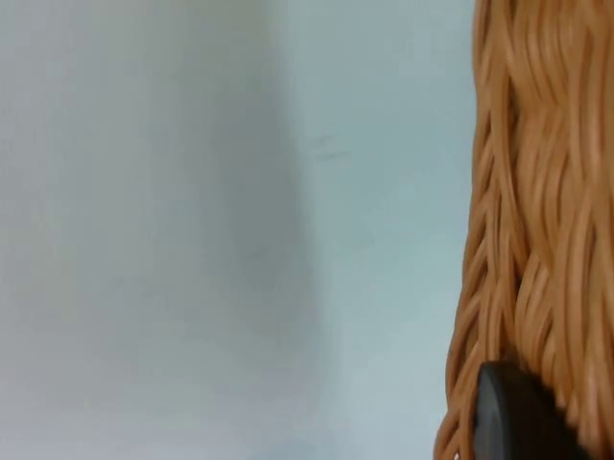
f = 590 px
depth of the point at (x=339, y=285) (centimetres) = 40
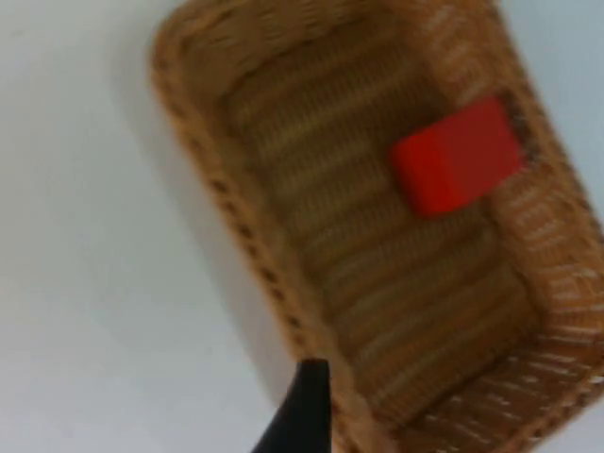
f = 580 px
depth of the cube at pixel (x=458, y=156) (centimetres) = 32
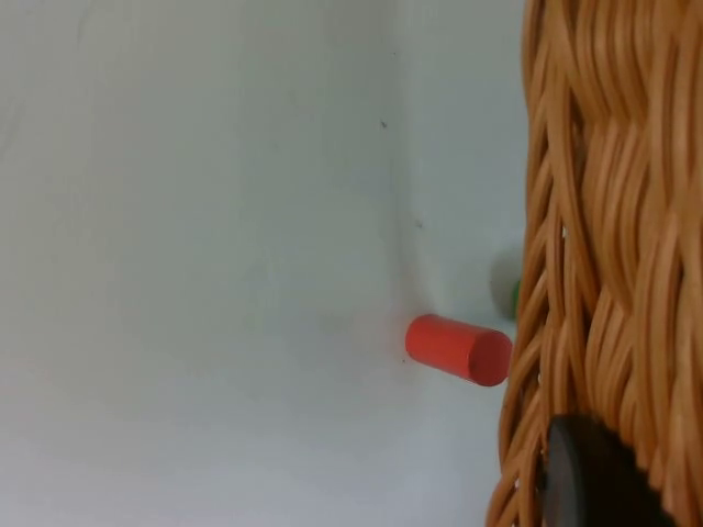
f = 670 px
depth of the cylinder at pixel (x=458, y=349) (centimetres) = 35
